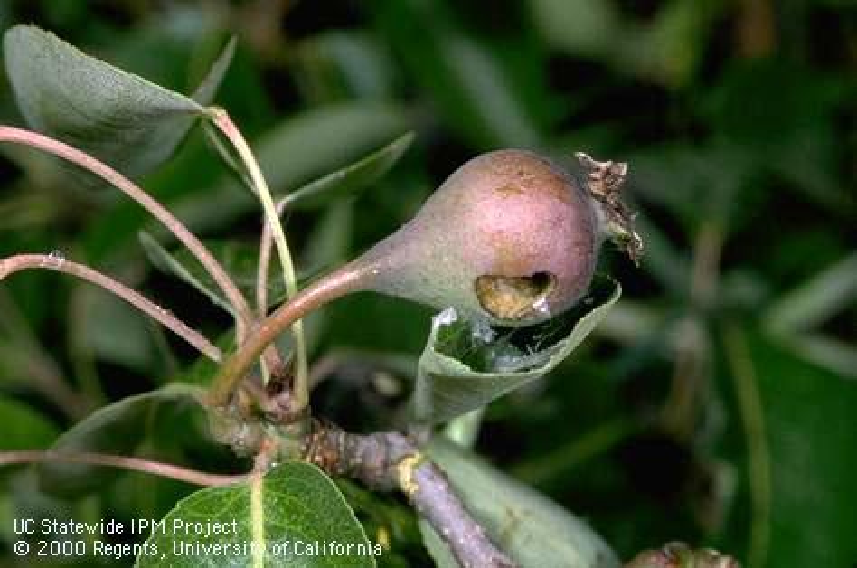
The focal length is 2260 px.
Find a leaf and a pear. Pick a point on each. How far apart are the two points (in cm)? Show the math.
Leaf: at (498, 357), depth ≈ 29.4 cm
Pear: at (478, 248), depth ≈ 27.3 cm
Offset across the image ≈ 1.4 cm
Depth offset = 29.4 - 27.3 = 2.1 cm
Distance = √(offset across the image² + depth offset²) = √(1.4² + 2.1²) = 2.5 cm
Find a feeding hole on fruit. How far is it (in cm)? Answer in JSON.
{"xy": [514, 293], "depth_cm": 27.6}
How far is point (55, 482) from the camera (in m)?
0.359
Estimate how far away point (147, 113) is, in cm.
29.8
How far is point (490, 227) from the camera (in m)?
0.271
